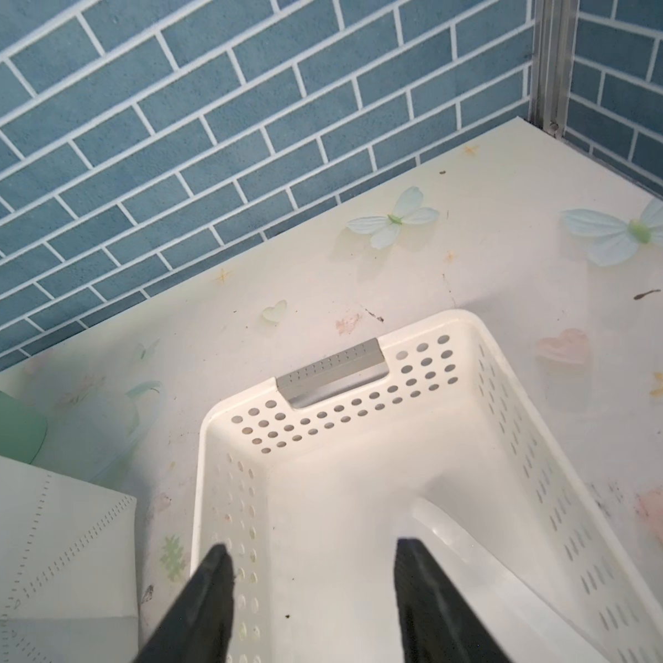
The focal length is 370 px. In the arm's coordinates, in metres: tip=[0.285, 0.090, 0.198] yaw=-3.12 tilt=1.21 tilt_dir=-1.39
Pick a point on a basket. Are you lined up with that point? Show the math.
Basket: pixel (317, 475)
Going straight down, the gripper lands at: (425, 637)
Gap right in the picture ≈ -0.069 m
Gap up in the picture ≈ 0.106 m
Picture right, in the arm's axes = (cos(yaw), sin(yaw)) = (cos(-3.12), sin(-3.12)) = (-1.000, -0.022)
Picture up, in the arm's axes = (-sin(yaw), cos(yaw)) = (0.022, -1.000)
Move = gap right · picture right + gap up · picture up = -0.069 · (-1.000, -0.022) + 0.106 · (0.022, -1.000) = (0.071, -0.104) m
Goal = tip + move = (0.285, 0.090) + (0.071, -0.104) = (0.356, -0.014) m
Distance to move = √(0.071² + (-0.104)²) = 0.126 m
Lined up (within 0.02 m)? 0.126 ≥ 0.02, so no
